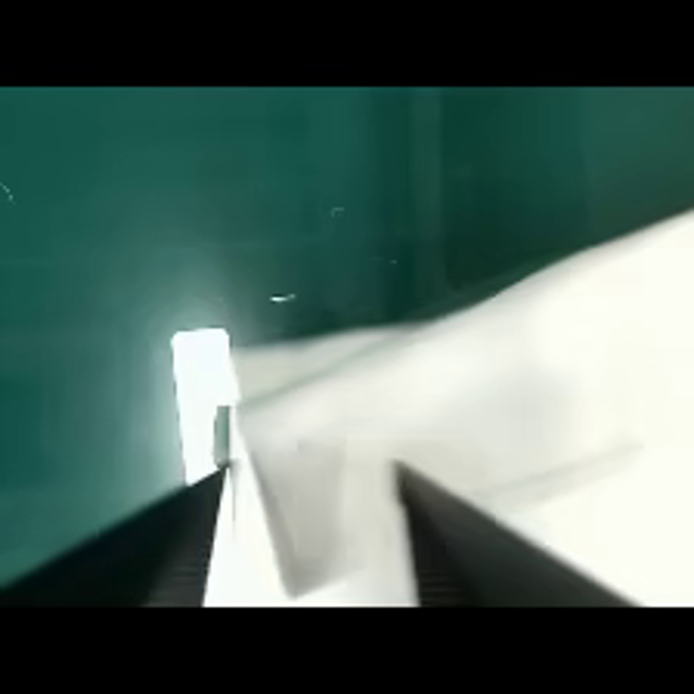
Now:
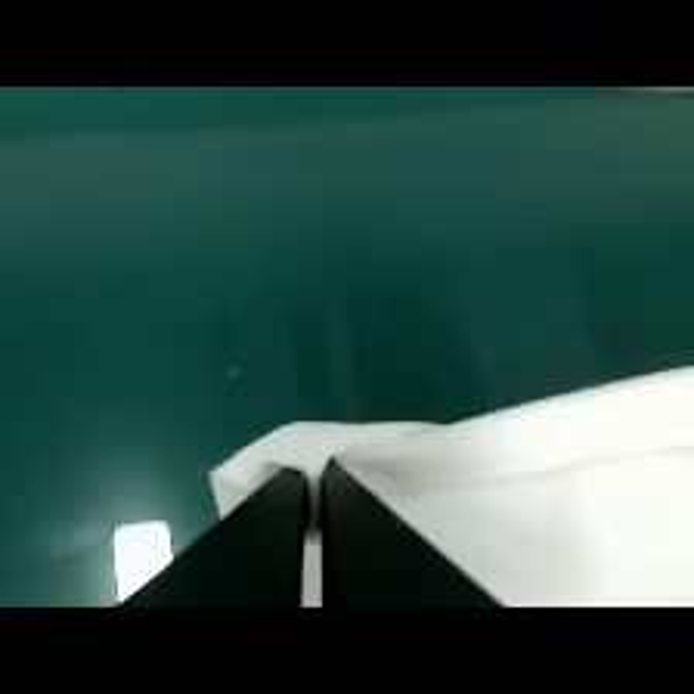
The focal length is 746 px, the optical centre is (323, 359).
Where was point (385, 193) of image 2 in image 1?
out of view
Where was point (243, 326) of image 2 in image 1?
[301, 198]
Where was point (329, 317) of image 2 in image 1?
[467, 183]
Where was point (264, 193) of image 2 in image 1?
out of view
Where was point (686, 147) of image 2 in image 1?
out of view
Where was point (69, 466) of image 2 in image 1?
out of view
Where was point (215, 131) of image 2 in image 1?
out of view
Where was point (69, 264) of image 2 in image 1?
out of view
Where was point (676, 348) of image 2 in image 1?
out of view
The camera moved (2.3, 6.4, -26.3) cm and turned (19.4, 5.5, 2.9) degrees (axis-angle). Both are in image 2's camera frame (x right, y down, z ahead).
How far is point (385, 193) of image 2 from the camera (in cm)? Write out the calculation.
Match in image 1: out of view, so can't triangulate
Estimated depth ~ 61.7 cm
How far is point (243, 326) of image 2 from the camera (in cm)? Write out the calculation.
Match in image 1: (301, 198)
Lens distortion: small
Without the rotation = (301, 198) rotated by (-19.4, -5.5, -2.9) degrees = (227, 457)
Parallax in y = 457 - 326 = 131 px
Pixels from centre = 457 - 359 = 98 px
Depth = (focal length * move down - pixels from centre * move ahead) / parallax = (746 * 6.4 - 98 * (-26.3)) / 131 = (4774.4 - (-2577.4)) / 131 = 7351.8 / 131 = 56.1 cm
